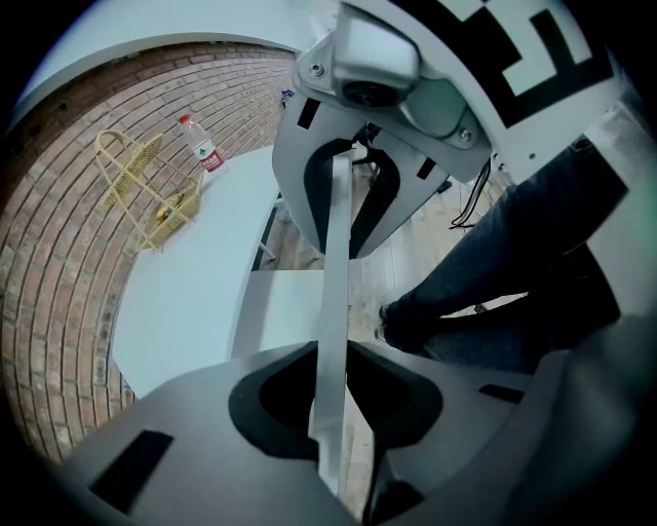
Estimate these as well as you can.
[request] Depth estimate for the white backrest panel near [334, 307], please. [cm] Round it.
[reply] That's 10 cm.
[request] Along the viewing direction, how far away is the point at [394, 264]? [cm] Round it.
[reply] Estimated at 94 cm.
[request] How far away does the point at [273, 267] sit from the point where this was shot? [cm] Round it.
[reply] Its depth is about 108 cm.
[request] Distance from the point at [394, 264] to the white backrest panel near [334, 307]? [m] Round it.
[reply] Straight line: 0.93 m.
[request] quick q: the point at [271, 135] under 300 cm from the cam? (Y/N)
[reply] Y
